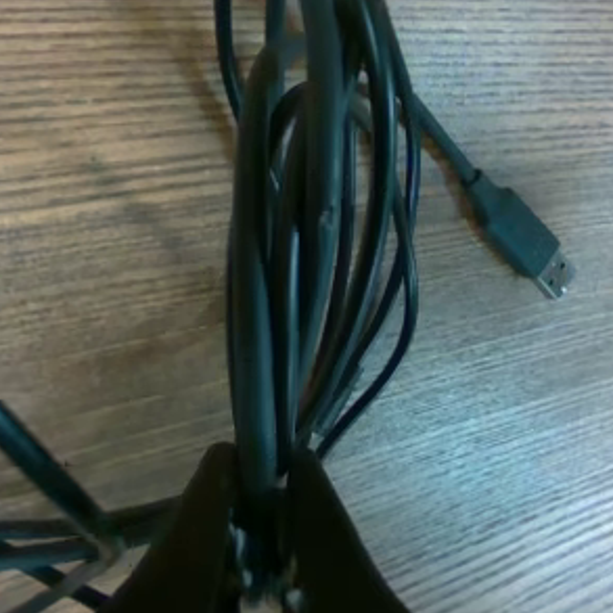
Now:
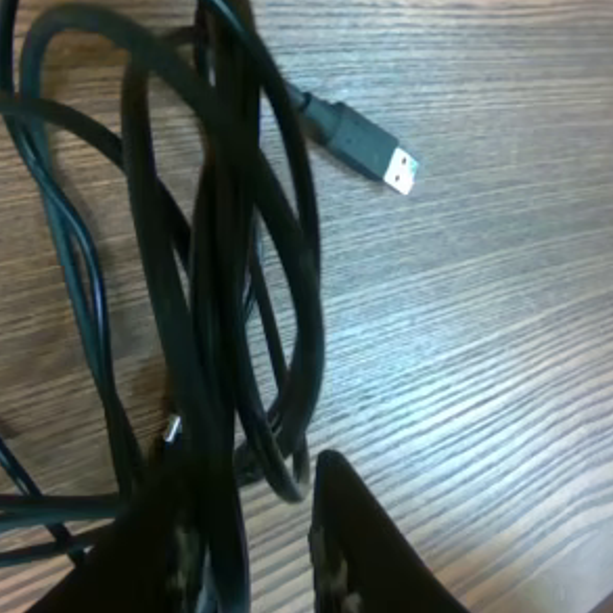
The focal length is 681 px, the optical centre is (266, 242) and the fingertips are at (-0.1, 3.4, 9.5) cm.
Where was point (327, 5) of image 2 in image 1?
[545, 129]
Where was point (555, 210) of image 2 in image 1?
out of view
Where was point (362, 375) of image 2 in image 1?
[554, 476]
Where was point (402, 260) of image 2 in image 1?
[597, 365]
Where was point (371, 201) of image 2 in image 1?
[571, 309]
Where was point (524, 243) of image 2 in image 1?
out of view
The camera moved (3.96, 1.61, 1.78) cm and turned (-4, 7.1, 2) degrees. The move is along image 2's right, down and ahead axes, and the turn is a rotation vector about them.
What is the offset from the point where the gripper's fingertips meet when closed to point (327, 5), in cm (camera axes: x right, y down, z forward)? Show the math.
Match in image 1: (545, 129)
Lens distortion: small
Without the rotation = (545, 129) rotated by (4, -7.1, -2) degrees = (449, 77)
Parallax in x = 449 - 327 = 122 px
Pixels from centre = 449 - 266 = 183 px
Depth = (focal length · move right - pixels from centre · move ahead) / parallax = (681 · 3.96 - 183 · 1.78) / 122 = (2696.76 - 325.74) / 122 = 2371.02 / 122 = 19.4 cm
Right of the camera = (x - centre x) · depth / focal length = (327 - 266) · 19.4 / 681 = 1.7 cm
Down from the camera = (y - centre y) · depth / focal length = (5 - 242) · 19.4 / 681 = -6.8 cm
Offset = (right, down, depth) - fingertips = (1.7, -6.8, 19.4) - (-0.1, 3.4, 9.5) = (1.8, -10.2, 9.9) cm
Between the fingers? no
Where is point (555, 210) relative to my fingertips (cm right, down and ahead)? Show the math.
Match in image 1: out of view, so can't triangulate
Depth ≈ 27.5 cm
Right of the camera = (x - centre x) · depth / focal length = (555 - 266) · 27.5 / 681 = 11.7 cm
Down from the camera = (y - centre y) · depth / focal length = (210 - 242) · 27.5 / 681 = -1.3 cm
Offset = (right, down, depth) - fingertips = (11.7, -1.3, 27.5) - (-0.1, 3.4, 9.5) = (11.8, -4.7, 18.0) cm
Between the fingers? no
